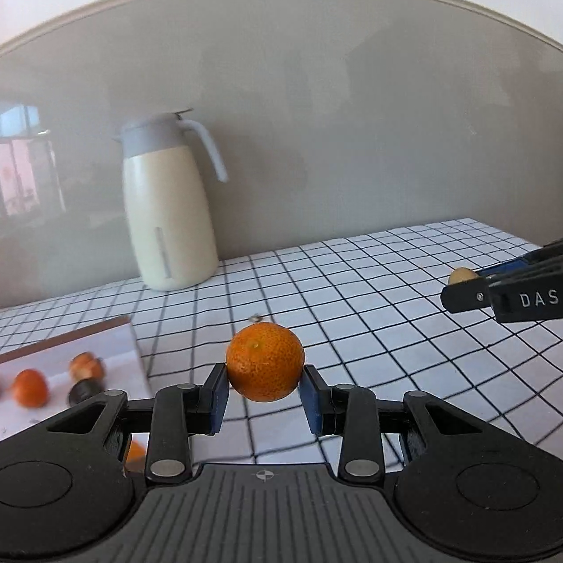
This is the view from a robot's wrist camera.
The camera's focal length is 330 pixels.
will need to grip the orange fruit at <264, 355>, how wide is it
Measure in cm. Format: JSON
=> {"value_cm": 3.5}
Out of the orange fruit at <264, 355> and the cream thermos jug at <170, 227>, which one is the farther away? Format: JSON
=> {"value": "cream thermos jug"}
